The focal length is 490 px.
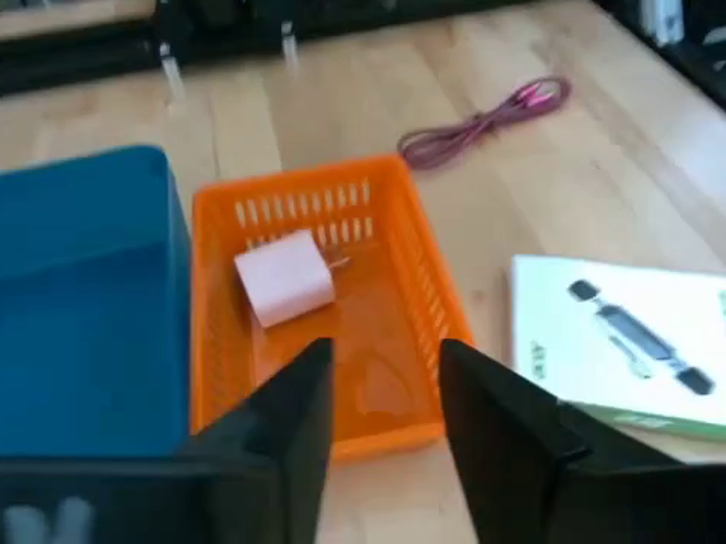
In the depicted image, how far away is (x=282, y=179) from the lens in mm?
263

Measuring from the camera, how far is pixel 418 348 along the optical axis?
0.832ft

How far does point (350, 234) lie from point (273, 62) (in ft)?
0.763

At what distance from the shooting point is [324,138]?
370 millimetres

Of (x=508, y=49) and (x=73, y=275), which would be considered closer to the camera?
(x=73, y=275)

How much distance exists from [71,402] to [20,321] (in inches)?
2.77

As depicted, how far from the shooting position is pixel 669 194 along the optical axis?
32.0cm

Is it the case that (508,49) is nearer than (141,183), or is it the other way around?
(141,183)

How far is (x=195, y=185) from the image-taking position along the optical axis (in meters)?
0.345

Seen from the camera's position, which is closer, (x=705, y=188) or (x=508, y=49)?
(x=705, y=188)

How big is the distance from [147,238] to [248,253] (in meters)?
0.087

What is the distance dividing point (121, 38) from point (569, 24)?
0.415m

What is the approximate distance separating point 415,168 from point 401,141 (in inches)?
1.18

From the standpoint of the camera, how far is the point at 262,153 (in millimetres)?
362

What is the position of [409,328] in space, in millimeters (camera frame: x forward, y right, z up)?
(261, 24, -30)

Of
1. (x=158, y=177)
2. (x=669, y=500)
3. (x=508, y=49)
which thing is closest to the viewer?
(x=669, y=500)

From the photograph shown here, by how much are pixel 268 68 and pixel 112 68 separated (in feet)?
0.465

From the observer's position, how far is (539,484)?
6.1cm

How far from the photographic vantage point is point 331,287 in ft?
0.850

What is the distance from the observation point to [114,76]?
0.435 metres

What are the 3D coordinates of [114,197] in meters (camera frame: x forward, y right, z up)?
(0.279, -0.145, 0.043)

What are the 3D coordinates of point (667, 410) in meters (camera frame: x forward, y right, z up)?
(0.218, 0.134, -0.061)

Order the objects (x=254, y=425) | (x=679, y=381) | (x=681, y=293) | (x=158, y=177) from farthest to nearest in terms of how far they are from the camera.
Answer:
1. (x=158, y=177)
2. (x=681, y=293)
3. (x=679, y=381)
4. (x=254, y=425)
